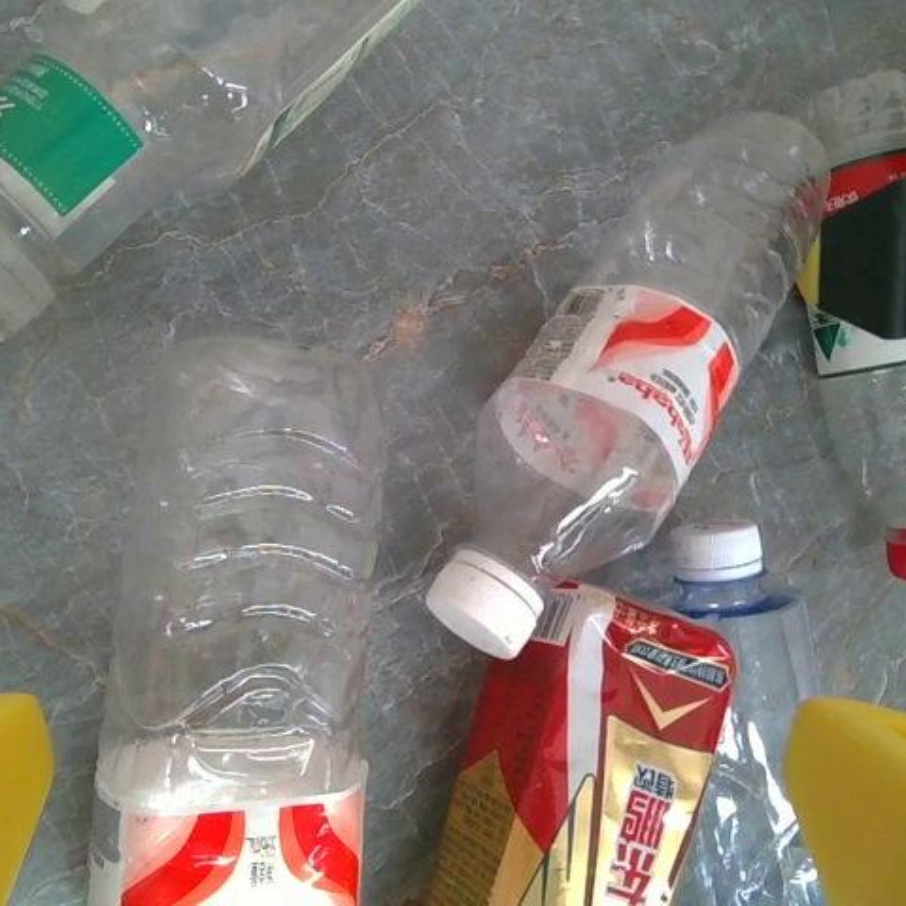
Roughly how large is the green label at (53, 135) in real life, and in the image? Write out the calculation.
True size ≈ 3.0 cm
Edges: (2, 84), (100, 183)
Size in pixels = √((100 - 2)² + (183 - 84)²) = 139 px
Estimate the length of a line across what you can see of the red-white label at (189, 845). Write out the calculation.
True size ≈ 6.0 cm
Edges: (93, 845), (359, 845)
Size in pixels = 359 - 93 = 266 px
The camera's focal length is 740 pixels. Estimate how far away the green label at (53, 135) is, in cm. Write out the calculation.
Distance from the camera = focal length · true size / size in pixels = 740 · 3.0 / 139 = 16.0 cm
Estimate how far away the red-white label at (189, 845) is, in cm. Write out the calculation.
Distance from the camera = focal length · true size / size in pixels = 740 · 6.0 / 266 = 16.7 cm
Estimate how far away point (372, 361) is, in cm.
25.1
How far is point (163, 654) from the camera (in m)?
0.163
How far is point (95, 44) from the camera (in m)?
0.170
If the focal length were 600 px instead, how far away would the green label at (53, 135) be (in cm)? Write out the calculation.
Distance from the camera = focal length · true size / size in pixels = 600 · 3.0 / 139 = 12.9 cm
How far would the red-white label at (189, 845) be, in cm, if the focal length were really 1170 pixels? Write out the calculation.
Distance from the camera = focal length · true size / size in pixels = 1170 · 6.0 / 266 = 26.4 cm
